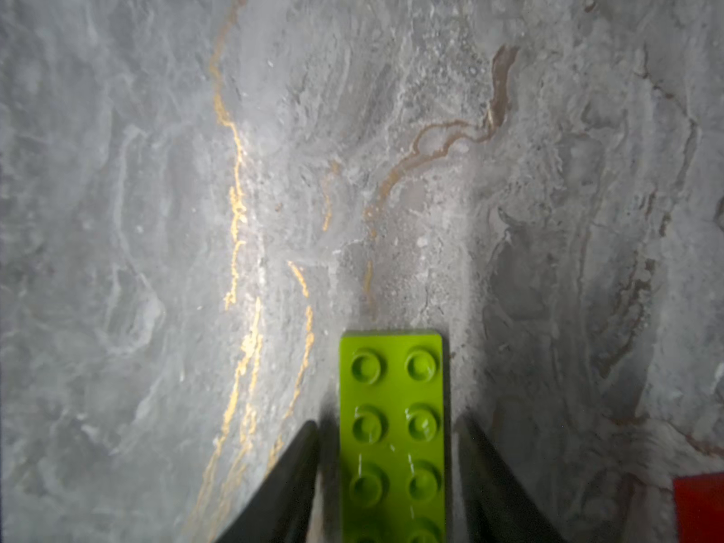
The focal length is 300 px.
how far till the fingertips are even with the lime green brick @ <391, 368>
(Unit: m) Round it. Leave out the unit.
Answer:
0.01
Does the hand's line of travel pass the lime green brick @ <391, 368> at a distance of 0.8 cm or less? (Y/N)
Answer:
N
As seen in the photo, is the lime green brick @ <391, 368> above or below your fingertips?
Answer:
above
